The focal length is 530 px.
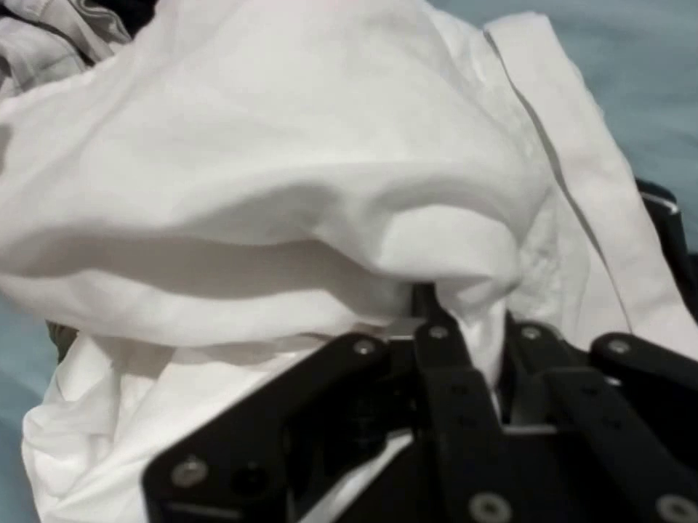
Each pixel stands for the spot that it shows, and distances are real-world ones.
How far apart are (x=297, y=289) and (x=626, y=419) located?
0.297ft

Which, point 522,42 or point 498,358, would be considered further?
point 522,42

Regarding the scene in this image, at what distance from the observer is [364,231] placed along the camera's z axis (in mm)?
129

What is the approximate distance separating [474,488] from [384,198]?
7.2cm

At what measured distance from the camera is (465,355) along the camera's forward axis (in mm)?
120

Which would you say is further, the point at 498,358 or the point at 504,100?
the point at 504,100

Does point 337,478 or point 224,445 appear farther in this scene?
point 337,478

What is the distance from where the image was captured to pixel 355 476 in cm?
11.8

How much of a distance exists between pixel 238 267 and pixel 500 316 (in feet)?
0.239

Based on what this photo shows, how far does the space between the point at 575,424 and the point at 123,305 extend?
12.3cm

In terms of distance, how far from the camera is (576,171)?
0.259m

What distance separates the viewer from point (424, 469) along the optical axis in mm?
86

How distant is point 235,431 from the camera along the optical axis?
0.094 metres

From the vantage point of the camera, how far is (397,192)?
0.127 meters

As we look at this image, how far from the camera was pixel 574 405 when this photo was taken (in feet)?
0.309

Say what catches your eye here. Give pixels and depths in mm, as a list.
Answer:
- grey-white plaid shirt (31,54): 352 mm

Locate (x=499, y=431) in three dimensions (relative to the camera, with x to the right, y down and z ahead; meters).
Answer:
(0.025, 0.028, 0.088)

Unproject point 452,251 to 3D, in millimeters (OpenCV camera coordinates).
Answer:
(25, -2, 130)
